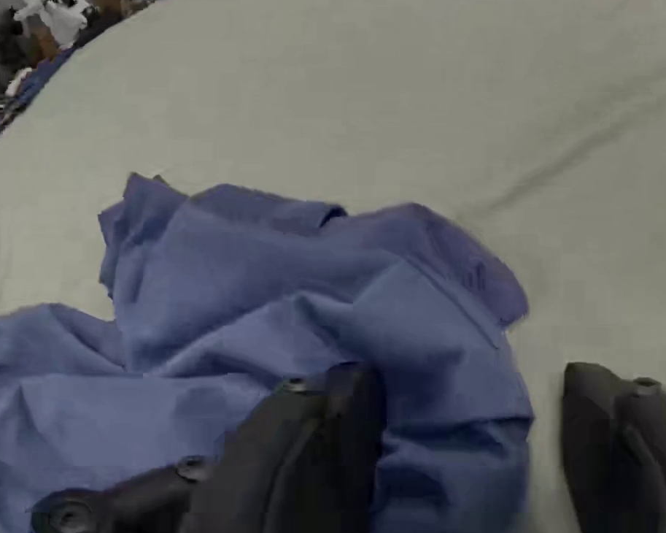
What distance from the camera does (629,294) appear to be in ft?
0.40

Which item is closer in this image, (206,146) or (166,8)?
(206,146)

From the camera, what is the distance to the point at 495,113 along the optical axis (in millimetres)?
186

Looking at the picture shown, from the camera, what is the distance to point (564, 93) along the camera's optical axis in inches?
6.73

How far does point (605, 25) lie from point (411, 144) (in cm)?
14.4

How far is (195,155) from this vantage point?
0.30 m

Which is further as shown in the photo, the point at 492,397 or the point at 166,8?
the point at 166,8

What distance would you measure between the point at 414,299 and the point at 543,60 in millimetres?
150

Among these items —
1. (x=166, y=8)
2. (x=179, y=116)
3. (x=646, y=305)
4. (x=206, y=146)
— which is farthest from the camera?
(x=166, y=8)

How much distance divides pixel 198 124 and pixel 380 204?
0.668ft

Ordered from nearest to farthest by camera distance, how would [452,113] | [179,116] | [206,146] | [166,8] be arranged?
[452,113]
[206,146]
[179,116]
[166,8]

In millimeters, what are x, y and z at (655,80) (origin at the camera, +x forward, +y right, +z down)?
(146, 157, -90)

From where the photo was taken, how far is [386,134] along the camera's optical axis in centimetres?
21.4

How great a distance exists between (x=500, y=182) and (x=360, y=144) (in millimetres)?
84

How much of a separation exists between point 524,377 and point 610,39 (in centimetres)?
19.4

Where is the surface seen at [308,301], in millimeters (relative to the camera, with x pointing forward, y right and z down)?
(194, -11, 16)

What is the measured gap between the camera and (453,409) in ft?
0.51

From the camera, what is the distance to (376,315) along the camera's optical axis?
0.18 meters

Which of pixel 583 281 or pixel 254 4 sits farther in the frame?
pixel 254 4

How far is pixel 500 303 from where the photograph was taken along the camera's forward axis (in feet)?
0.49

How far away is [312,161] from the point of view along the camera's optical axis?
0.758 feet

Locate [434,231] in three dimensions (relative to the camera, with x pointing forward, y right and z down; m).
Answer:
(0.199, 0.049, -0.017)

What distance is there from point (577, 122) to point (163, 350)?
21.4 cm
